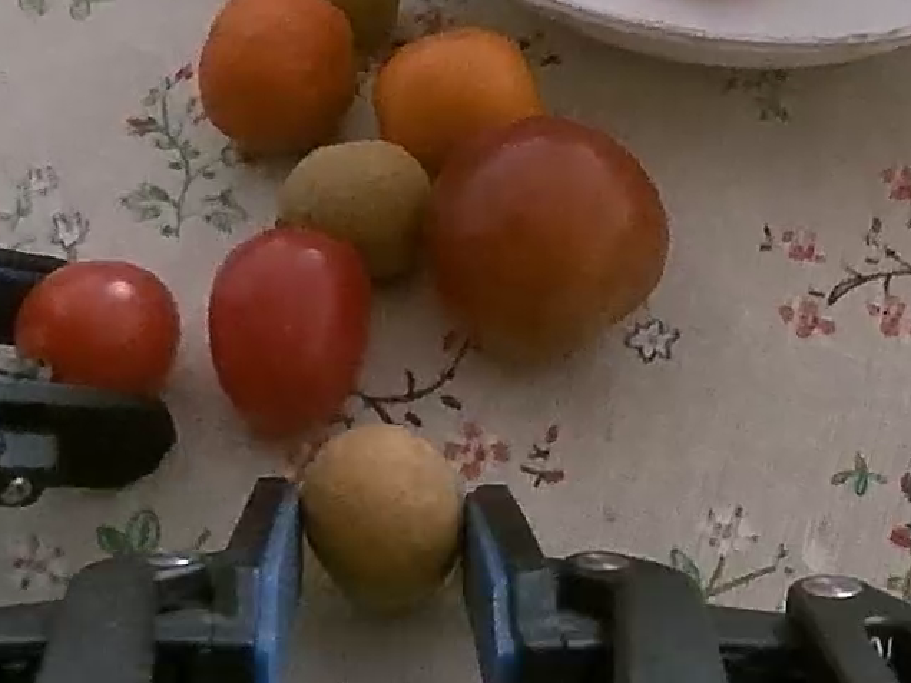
- teleop here, will the brown fruit at (545, 214) fit between the pads at 2 cm open?
- no
- What's the camera depth reading for the red tomato at (290, 304)? Round it. Reply in plain English.
- Roughly 18 cm.
- Identify whichever of the brown fruit at (545, 214) and the orange fruit at (456, 85) lies farther from the camera. Reply in plain English.
- That would be the orange fruit.
